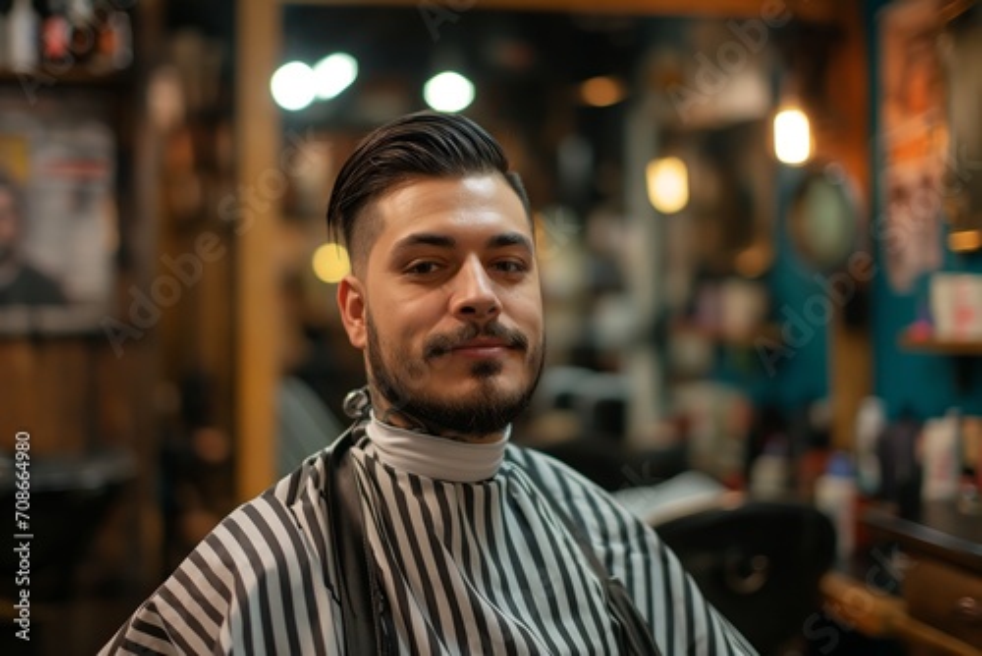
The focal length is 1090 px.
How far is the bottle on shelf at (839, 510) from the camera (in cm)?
311.1
